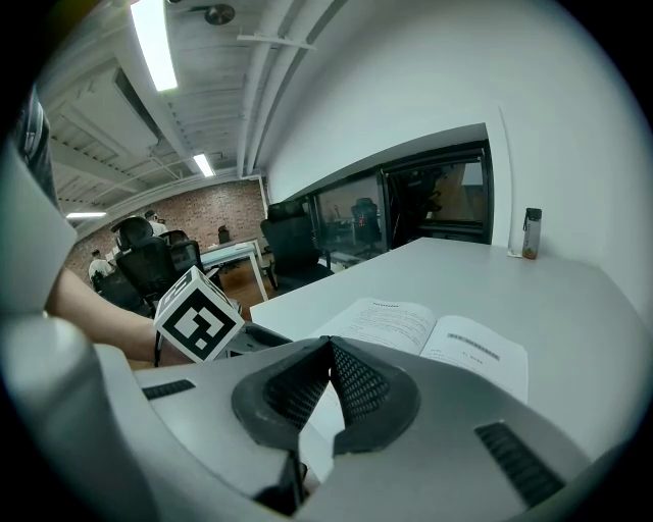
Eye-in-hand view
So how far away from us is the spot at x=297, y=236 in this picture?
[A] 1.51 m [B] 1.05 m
A

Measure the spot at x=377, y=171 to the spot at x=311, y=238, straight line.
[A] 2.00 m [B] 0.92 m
B

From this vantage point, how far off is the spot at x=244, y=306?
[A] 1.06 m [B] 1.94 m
B

